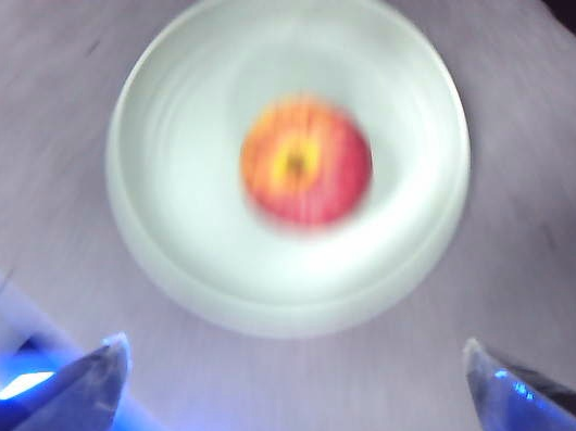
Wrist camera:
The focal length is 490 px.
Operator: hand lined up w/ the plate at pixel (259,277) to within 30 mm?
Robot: nope
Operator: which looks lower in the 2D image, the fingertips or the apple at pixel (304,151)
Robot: In the 2D image, the fingertips appear lower than the apple at pixel (304,151).
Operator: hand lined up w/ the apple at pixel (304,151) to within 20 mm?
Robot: nope
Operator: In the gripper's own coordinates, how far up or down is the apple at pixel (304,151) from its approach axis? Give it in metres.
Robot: It's 0.036 m up in the gripper's frame.
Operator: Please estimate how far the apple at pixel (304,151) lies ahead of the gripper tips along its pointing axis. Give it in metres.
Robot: The apple at pixel (304,151): 0.119 m.
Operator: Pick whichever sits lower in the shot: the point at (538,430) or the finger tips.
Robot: The point at (538,430) is lower in the shot.
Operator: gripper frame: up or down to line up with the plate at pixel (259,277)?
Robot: Move the gripper down.
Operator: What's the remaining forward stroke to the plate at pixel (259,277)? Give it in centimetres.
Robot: I'd say 15.5 cm.
